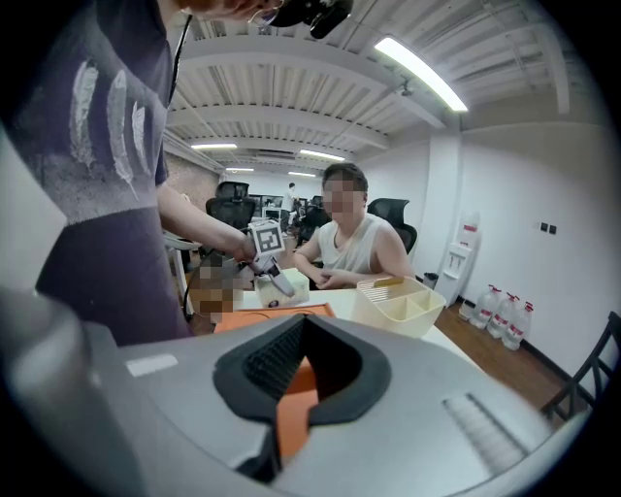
Q: please estimate depth for pixel (348,117)
In m, please. Leave out the unit.
A: 2.29
Q: please estimate depth for pixel (305,168)
In m, please. Leave out the unit.
A: 4.44
Q: please estimate depth for pixel (394,246)
In m, please. Leave out the unit.
A: 0.51
